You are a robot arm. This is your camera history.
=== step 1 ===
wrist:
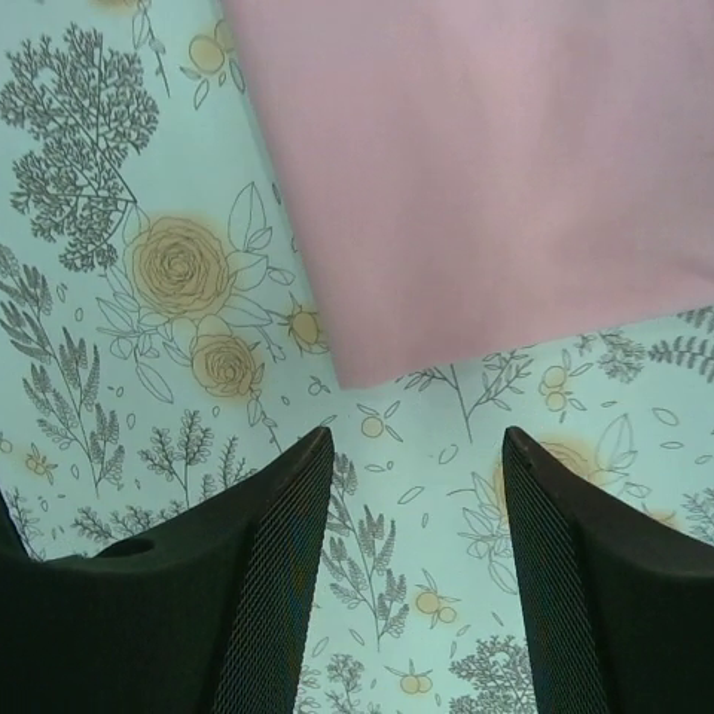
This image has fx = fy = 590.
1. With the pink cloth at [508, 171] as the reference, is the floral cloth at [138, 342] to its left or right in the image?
left
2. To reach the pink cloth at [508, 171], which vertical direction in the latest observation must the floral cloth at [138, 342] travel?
up
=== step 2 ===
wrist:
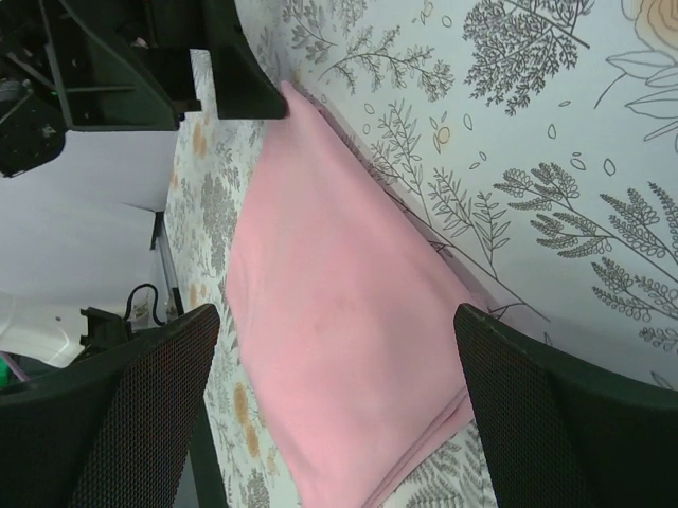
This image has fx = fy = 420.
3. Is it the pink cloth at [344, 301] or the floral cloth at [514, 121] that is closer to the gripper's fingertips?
pink cloth
